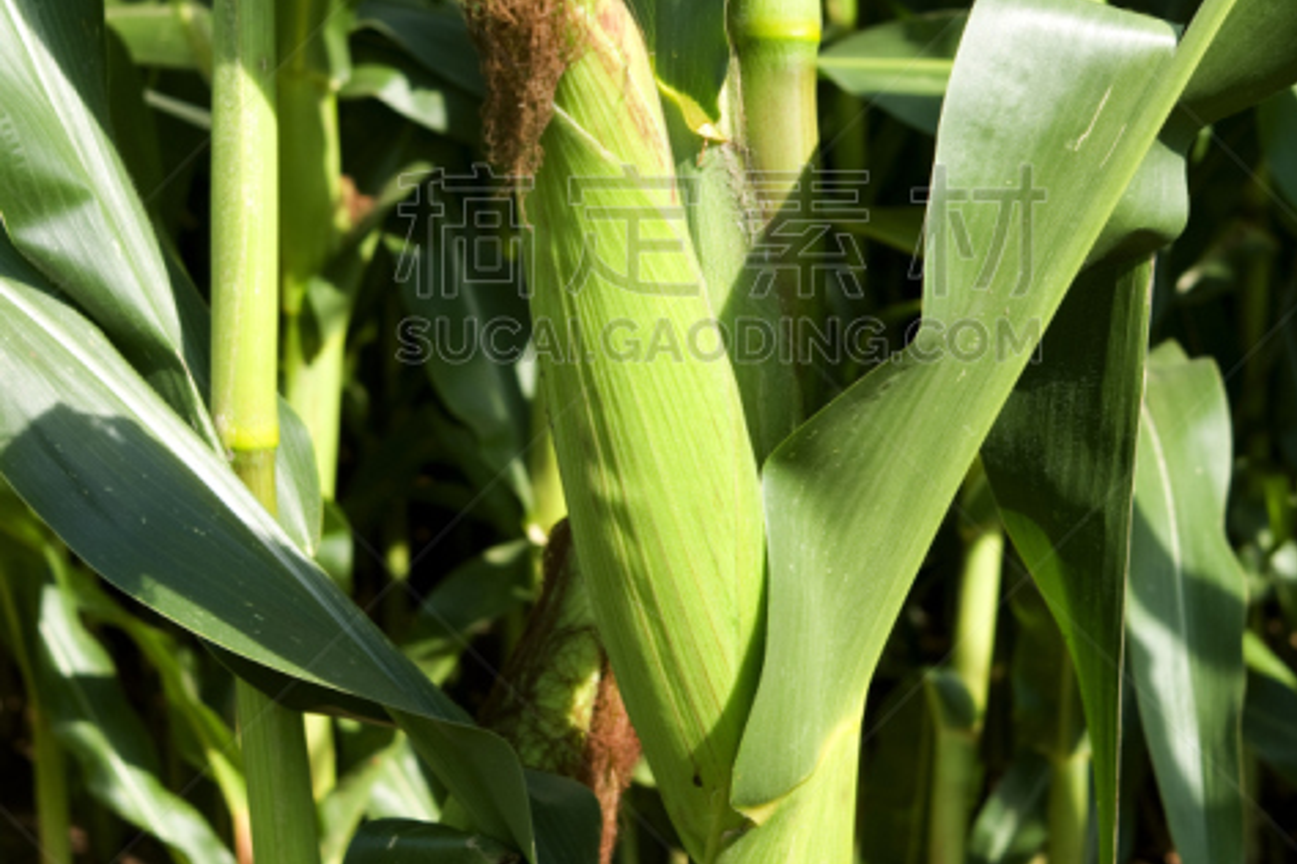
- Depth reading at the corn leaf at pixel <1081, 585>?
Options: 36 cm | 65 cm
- 65 cm
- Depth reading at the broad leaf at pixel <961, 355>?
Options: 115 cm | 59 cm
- 59 cm
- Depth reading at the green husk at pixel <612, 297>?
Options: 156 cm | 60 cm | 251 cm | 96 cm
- 60 cm
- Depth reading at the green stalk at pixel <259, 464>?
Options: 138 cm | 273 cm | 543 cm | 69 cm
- 69 cm
